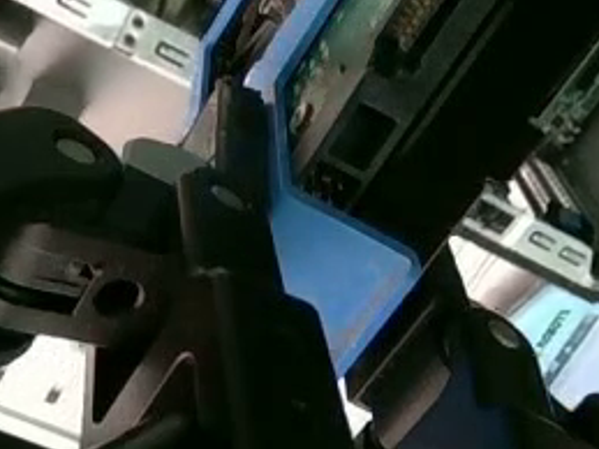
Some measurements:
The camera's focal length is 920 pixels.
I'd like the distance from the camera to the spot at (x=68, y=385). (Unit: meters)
Around 0.610 m.
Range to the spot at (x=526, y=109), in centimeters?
13.3 cm or so.
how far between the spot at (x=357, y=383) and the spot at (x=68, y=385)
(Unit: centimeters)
50.5 cm or so.
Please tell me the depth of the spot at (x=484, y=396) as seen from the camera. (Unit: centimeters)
Estimated at 11.5 cm.
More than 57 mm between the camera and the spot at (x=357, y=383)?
yes
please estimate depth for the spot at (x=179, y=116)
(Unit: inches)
I'd estimate 20.0 in.
